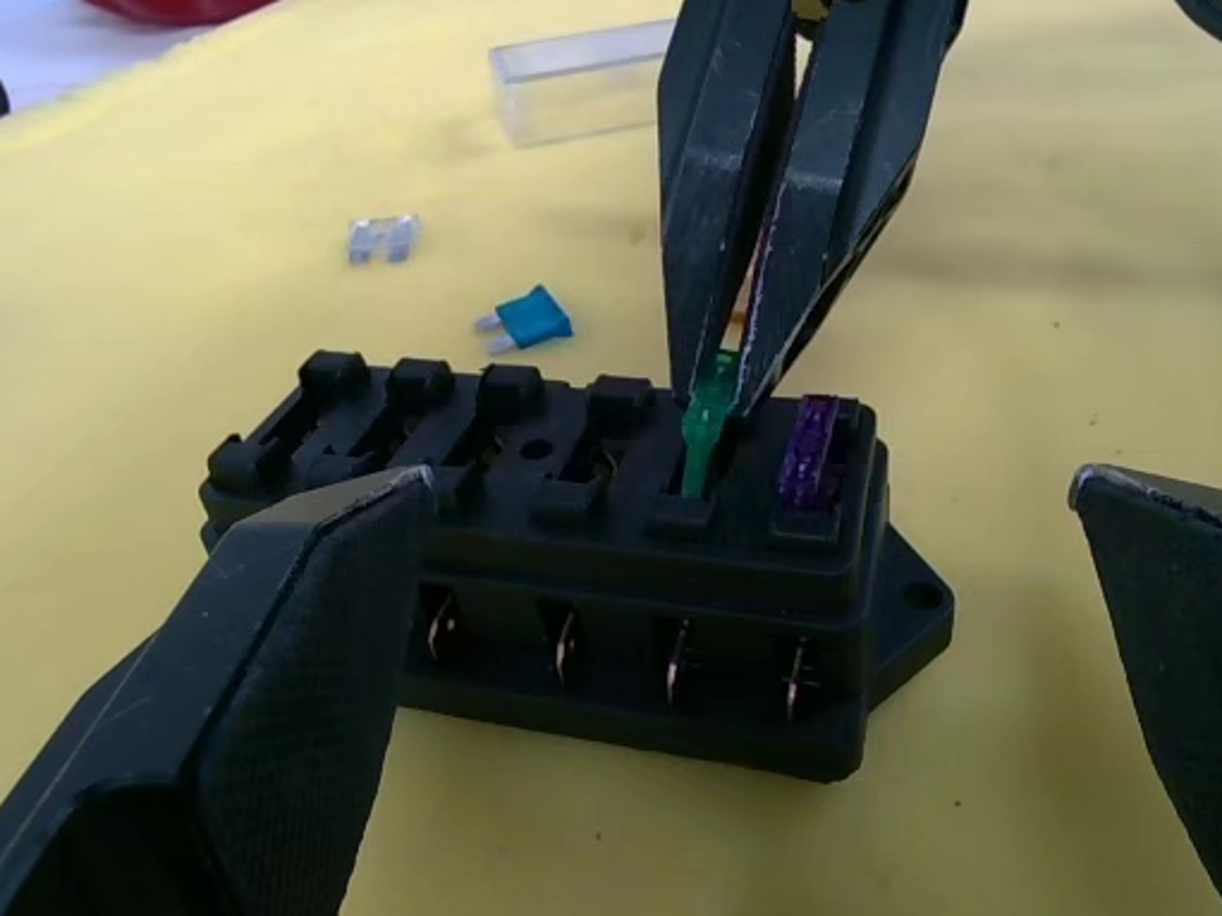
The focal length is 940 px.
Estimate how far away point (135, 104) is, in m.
0.405
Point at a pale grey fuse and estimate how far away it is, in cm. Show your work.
Position in the image: (383, 235)
Edge pixels: (346, 242), (418, 237)
Apparent size = √((418 − 346)² + (242 − 237)²) = 72 px
Physical size ≈ 1.9 cm
Depth = focal length × physical size ÷ apparent size = 940 × 1.9 ÷ 72 = 24.8 cm
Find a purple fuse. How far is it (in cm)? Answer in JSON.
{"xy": [807, 453], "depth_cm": 11.8}
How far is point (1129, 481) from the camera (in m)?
0.092
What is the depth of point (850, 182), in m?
0.113
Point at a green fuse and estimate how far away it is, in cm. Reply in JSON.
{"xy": [709, 417], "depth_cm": 12.2}
